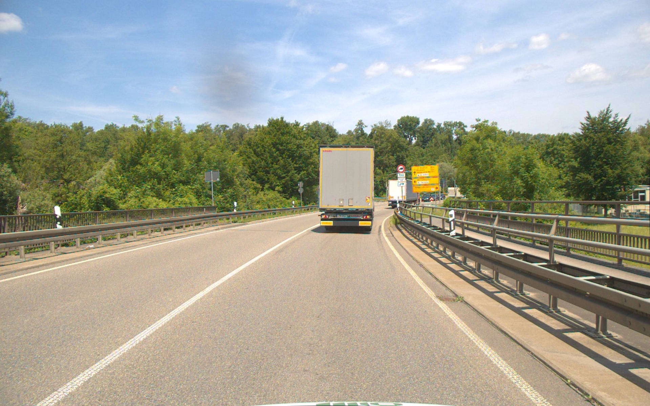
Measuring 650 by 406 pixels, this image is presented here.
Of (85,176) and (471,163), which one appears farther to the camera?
(85,176)

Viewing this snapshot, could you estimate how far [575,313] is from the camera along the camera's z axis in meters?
6.93

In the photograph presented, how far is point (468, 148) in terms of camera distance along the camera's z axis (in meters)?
36.1

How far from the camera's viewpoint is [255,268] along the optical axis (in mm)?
12360

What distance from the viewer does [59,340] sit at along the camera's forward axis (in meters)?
5.95

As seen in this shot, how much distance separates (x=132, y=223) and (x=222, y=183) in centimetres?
2054

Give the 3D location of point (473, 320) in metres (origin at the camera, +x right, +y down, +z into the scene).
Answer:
(1.84, 1.49, 7.07)

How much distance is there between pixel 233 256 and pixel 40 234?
15.2ft

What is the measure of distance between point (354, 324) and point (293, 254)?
29.0 feet

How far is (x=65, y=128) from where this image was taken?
70637mm

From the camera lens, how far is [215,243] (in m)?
18.5

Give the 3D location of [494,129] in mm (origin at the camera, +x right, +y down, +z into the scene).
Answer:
(10848, -4410, 36029)

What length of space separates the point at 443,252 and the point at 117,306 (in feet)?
31.1

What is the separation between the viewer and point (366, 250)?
1688cm

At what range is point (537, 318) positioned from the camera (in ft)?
22.5

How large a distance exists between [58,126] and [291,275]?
68.5m

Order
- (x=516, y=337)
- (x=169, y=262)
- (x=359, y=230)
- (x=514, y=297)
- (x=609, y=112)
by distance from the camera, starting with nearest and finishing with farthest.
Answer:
1. (x=516, y=337)
2. (x=514, y=297)
3. (x=169, y=262)
4. (x=359, y=230)
5. (x=609, y=112)

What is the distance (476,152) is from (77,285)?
96.8ft

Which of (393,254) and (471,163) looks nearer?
(393,254)

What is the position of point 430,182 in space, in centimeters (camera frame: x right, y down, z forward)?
(1117, -185, 6106)

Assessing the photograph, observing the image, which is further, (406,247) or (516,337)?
(406,247)

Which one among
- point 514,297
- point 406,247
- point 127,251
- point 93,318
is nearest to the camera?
point 93,318

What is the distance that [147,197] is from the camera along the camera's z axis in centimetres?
2896
